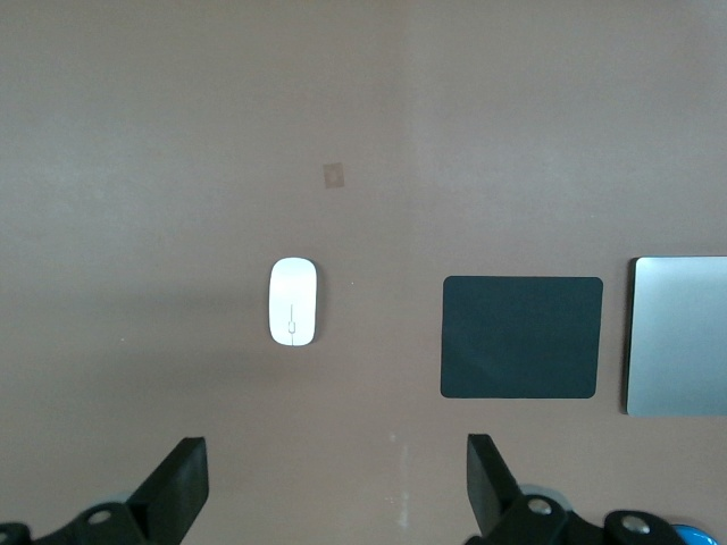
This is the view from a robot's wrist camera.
Q1. Distance, point column 382, row 17 to point column 588, row 495 in inches? Use a full sentence.
A1. distance from point column 382, row 17 to point column 588, row 495 is roughly 26.6 in

Q2. Which is closest to the camera between point column 382, row 17 and point column 301, row 497? Use a full sentence.
A2. Of point column 382, row 17 and point column 301, row 497, the one in front from the camera's view is point column 382, row 17.

Q3. How far back from the lens is point column 210, row 416 in inches? Use a full sentence.
A3. From the lens, point column 210, row 416 is about 22.9 in away.

Q4. How far does the camera sit from point column 103, row 437 in inches? Use a full sentence.
A4. The scene depth at point column 103, row 437 is 23.0 in.

Q5. What depth would a depth sensor at the camera report for point column 116, row 97 in inches? Use a full sentence.
A5. The distance between the lens and point column 116, row 97 is 20.7 in.

